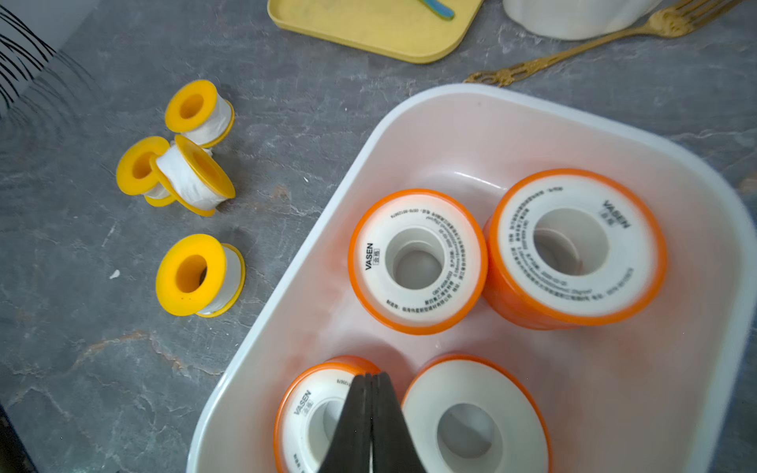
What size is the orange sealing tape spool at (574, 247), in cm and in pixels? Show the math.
Actual size ≈ 7.0 cm
Edges: (574, 169), (574, 327)
Size in pixels = 327 − 169 = 158 px
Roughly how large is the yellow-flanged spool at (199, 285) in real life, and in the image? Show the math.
Actual size ≈ 5.7 cm
Edges: (198, 315), (202, 234)
Size in pixels = √((202 − 198)² + (315 − 234)²) = 81 px
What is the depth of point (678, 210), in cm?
11.4
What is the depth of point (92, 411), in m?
0.21
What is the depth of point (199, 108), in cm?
26.7
